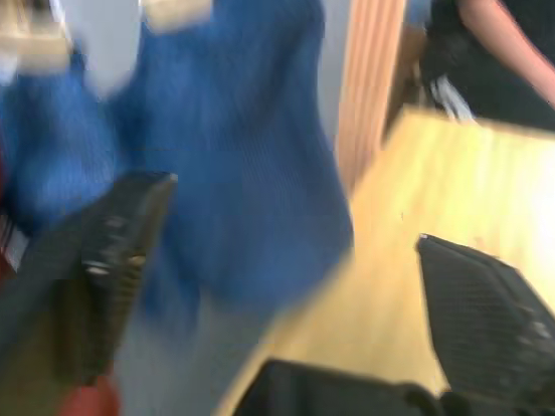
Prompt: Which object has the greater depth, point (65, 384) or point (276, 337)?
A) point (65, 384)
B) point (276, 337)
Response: B

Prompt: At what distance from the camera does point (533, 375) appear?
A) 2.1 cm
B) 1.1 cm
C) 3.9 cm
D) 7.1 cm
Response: D

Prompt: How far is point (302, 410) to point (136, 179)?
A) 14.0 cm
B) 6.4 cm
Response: B

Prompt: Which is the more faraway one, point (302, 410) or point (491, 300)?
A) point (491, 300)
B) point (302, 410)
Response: A

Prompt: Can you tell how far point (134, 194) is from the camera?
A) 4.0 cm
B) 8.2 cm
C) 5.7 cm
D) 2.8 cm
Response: B

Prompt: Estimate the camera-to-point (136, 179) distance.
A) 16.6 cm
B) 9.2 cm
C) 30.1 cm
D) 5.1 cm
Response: B

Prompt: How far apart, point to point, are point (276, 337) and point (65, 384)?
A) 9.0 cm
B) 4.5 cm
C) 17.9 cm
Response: C

